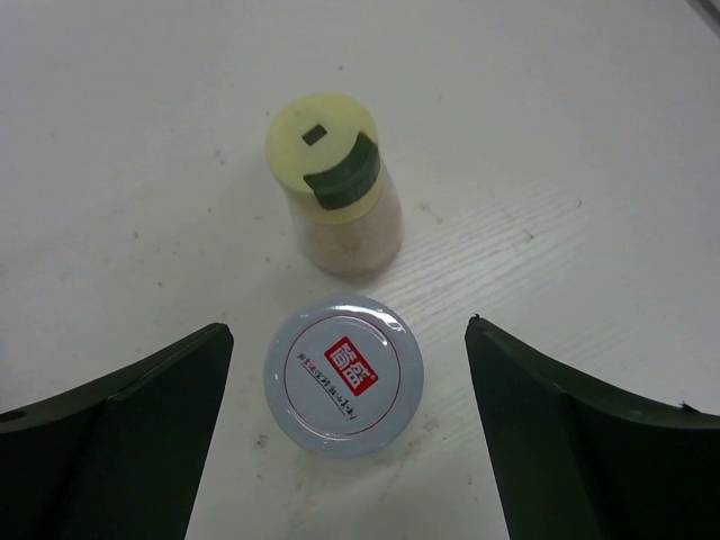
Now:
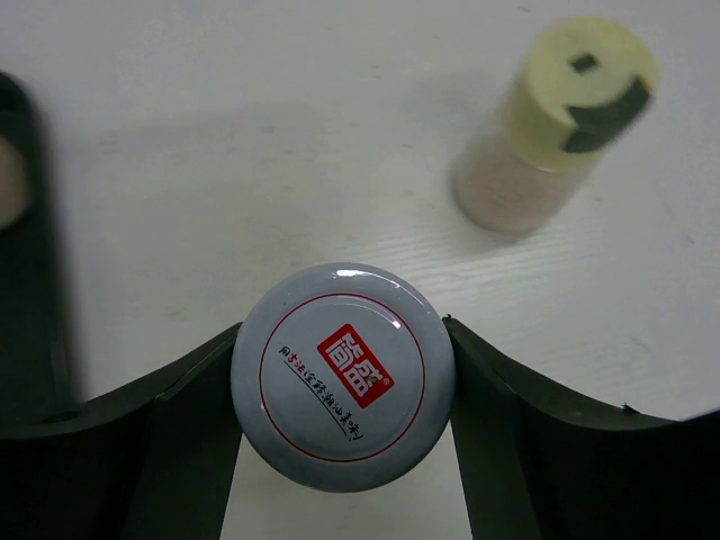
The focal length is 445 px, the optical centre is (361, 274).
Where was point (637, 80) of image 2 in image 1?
[359, 135]
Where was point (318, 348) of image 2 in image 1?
moved
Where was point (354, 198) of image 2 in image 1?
[222, 279]
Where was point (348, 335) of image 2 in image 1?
moved
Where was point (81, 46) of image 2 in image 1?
out of view
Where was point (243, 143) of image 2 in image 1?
[116, 256]
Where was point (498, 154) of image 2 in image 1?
[298, 219]
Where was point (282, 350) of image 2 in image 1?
moved
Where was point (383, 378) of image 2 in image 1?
moved
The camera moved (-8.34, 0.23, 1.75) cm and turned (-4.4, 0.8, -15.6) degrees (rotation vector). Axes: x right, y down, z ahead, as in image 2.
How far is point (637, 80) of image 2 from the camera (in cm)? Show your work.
Same point in image 1: (359, 135)
Lens distortion: small
Without the rotation = (359, 135) rotated by (4.4, -0.8, 15.6) degrees = (396, 101)
Disparity in x = 396 - 637 = -241 px
Pixels from centre = 396 - 361 = 35 px
Depth = (focal length × move right - pixels from centre × move ahead) / disparity = (445 × (-8.34) - 35 × 1.75) / (-241) = (-3711.3 - 61.25) / (-241) = -3772.55 / (-241) = 15.7 cm
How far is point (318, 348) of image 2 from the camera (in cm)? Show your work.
Same point in image 1: it moved, so can't triangulate
Estimated depth ≈ 11.6 cm
